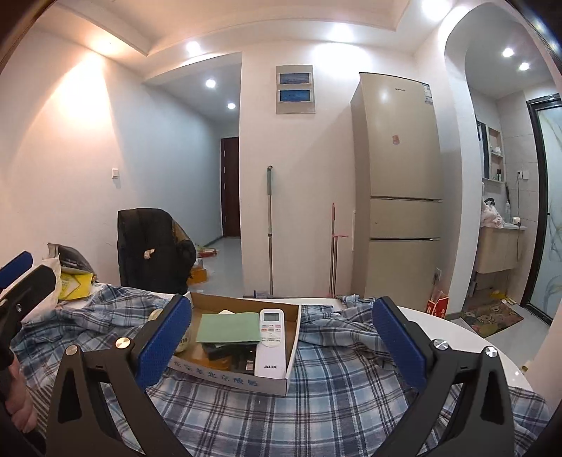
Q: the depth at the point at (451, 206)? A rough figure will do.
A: ~1.2 meters.
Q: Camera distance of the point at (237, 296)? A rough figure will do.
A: ~2.0 meters.
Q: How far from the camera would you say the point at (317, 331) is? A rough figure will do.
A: ~0.3 meters.
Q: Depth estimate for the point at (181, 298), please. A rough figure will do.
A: ~0.1 meters.
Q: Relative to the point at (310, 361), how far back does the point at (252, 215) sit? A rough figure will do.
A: ~1.5 meters.
